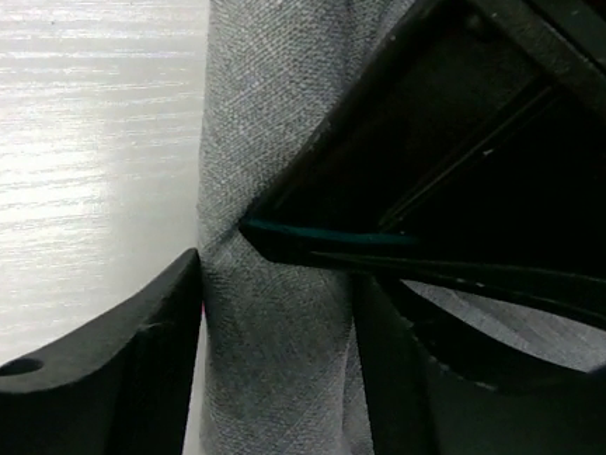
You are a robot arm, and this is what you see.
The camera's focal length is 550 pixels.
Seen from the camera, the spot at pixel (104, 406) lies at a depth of 0.059 meters.
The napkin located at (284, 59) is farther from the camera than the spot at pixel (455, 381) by 0.052 meters.
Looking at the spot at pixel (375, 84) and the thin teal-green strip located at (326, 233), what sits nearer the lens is the spot at pixel (375, 84).
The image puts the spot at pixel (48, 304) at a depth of 0.146 meters.
